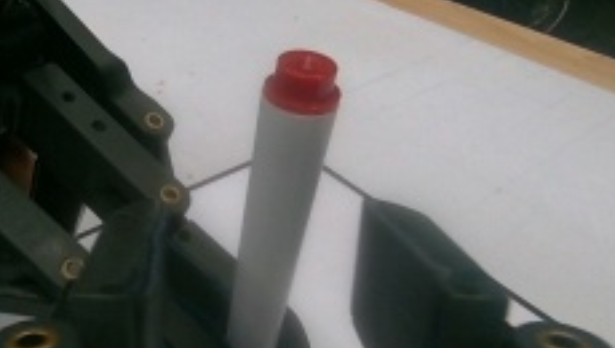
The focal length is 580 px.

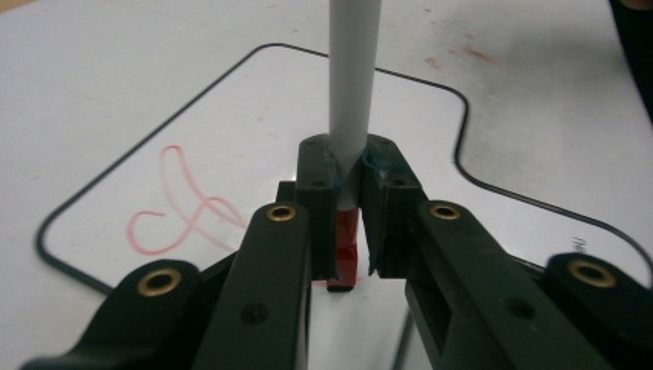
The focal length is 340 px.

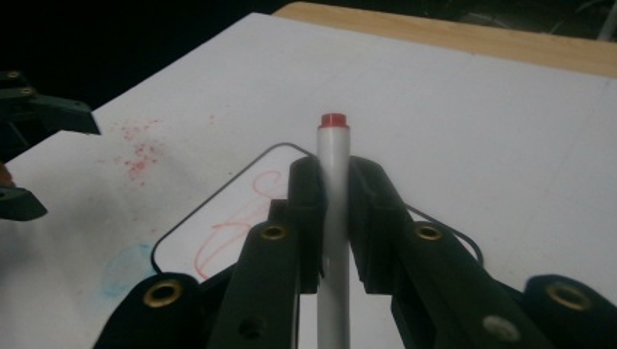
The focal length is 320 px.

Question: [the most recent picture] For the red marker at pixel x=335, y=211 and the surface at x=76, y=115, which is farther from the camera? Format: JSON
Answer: {"estimate": "surface at x=76, y=115"}

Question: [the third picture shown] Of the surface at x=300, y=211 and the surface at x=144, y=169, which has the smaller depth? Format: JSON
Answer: {"estimate": "surface at x=300, y=211"}

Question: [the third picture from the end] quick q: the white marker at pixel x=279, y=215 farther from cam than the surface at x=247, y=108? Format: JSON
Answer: {"estimate": false}

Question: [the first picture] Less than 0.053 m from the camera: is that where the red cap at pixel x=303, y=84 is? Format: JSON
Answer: {"estimate": false}

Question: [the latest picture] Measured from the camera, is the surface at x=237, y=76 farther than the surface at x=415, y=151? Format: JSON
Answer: {"estimate": true}

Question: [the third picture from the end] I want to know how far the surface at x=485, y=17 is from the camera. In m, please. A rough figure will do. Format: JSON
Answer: {"estimate_m": 0.56}

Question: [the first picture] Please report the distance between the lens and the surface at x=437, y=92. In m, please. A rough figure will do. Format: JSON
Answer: {"estimate_m": 0.40}

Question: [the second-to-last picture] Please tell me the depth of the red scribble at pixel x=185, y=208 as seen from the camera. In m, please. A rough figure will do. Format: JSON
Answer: {"estimate_m": 0.15}

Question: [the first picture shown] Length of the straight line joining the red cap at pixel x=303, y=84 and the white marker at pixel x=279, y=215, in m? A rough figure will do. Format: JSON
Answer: {"estimate_m": 0.02}

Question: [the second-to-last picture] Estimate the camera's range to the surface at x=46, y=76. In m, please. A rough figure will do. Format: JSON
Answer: {"estimate_m": 0.22}

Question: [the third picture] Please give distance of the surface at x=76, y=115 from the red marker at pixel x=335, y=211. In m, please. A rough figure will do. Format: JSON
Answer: {"estimate_m": 0.21}

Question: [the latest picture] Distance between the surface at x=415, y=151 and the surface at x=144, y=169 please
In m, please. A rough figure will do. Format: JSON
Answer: {"estimate_m": 0.27}

